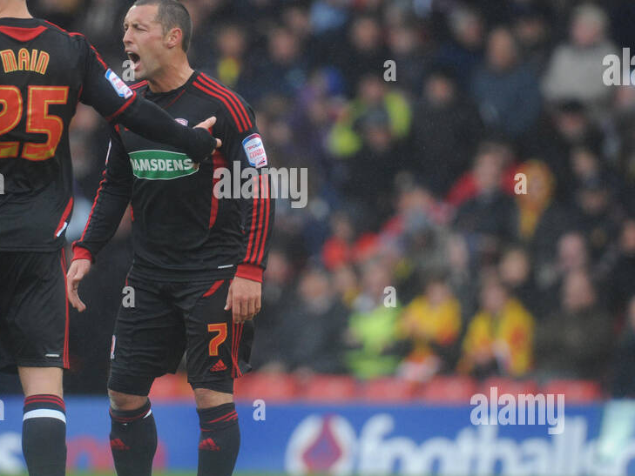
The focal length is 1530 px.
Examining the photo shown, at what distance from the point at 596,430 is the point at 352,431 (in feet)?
6.41

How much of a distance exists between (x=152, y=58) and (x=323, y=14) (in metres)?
8.29

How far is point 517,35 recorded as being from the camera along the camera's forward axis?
1476 centimetres

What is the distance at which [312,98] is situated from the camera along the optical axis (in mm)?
14623

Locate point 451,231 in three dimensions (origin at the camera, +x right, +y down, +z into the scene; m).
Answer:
(1.20, -0.06, 13.77)

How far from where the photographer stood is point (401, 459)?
1249 centimetres

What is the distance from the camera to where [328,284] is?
13.4 m

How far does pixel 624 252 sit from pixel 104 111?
7537mm

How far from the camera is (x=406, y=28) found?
49.1 ft

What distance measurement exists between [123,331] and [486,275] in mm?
6612

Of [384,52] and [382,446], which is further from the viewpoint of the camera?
[384,52]

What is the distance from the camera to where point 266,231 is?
7035 millimetres

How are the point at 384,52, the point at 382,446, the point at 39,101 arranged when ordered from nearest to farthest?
1. the point at 39,101
2. the point at 382,446
3. the point at 384,52

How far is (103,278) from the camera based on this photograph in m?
12.3

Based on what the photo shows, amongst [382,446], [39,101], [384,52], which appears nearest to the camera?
[39,101]

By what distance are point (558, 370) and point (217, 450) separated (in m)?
6.34

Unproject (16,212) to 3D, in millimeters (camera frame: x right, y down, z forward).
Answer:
(-1306, -109, 6576)

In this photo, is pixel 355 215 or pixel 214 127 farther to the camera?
pixel 355 215

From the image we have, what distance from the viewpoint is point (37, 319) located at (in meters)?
6.59

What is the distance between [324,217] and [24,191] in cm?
779

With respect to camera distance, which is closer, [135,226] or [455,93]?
[135,226]

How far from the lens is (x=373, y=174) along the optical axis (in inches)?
564

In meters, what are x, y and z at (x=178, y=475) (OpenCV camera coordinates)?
(-1.12, 1.91, 12.27)
